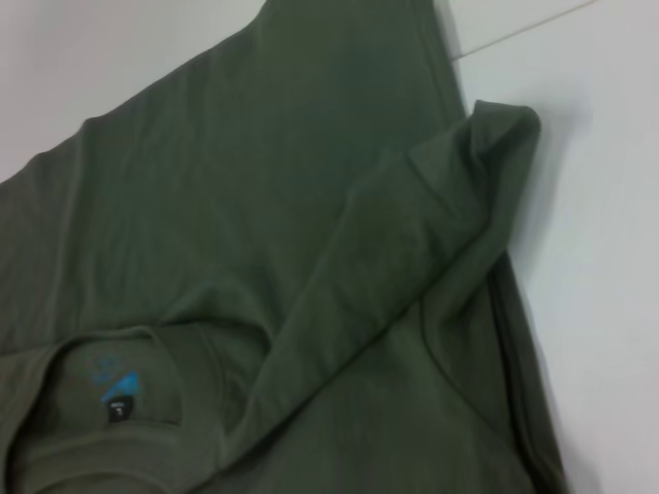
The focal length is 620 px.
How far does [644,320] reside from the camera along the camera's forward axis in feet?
0.75

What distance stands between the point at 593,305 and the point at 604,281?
1.0 cm

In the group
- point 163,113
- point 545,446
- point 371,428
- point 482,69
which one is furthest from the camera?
point 163,113

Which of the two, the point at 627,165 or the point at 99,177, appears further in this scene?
the point at 99,177

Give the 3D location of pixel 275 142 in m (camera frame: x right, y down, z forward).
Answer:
(-0.038, -0.068, 0.394)

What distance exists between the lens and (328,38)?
410 millimetres

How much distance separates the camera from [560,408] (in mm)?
231

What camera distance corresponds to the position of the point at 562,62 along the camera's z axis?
29.5cm

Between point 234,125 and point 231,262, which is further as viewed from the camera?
point 234,125

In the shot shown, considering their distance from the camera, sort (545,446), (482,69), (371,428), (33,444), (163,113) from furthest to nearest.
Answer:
(163,113) > (33,444) > (482,69) > (371,428) > (545,446)

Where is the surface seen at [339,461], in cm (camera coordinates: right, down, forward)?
(0.2, 9.1, 26.8)

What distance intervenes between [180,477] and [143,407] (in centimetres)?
5.6

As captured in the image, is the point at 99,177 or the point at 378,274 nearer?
the point at 378,274

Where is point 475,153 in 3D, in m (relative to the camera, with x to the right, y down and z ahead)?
(0.060, -0.041, 0.270)

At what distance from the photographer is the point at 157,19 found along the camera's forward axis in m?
0.57

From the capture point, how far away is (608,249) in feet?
0.81

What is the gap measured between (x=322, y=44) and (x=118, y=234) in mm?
196

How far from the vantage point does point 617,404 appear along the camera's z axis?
0.727ft

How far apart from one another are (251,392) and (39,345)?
22.0 cm

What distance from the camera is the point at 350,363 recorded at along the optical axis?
11.24 inches

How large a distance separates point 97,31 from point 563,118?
520 millimetres

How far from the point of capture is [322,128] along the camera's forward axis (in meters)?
0.37

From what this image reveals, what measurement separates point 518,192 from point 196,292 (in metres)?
0.20
